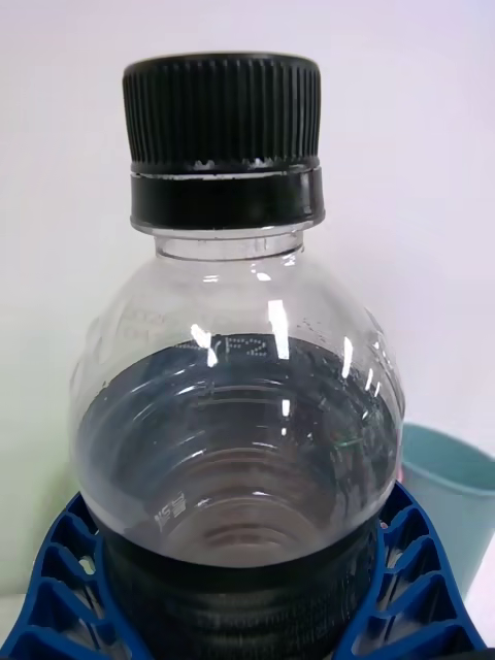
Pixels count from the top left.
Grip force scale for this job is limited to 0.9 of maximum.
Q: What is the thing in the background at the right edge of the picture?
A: A light teal open-topped container
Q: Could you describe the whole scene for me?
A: A clear plastic bottle with a black screw cap stands upright in the middle, with blue ribbed gripper fingers on either side of its lower part. Behind it on the right is a light teal, open-topped container. The background is a plain, pale wall.
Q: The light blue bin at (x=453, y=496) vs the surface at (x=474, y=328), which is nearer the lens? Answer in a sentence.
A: I'd say the light blue bin at (x=453, y=496).
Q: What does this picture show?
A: A clear plastic bottle with a black ribbed cap and a dark label, seen close up between the blue fingers of a gripper.
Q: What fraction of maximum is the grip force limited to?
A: 0.9 of maximum
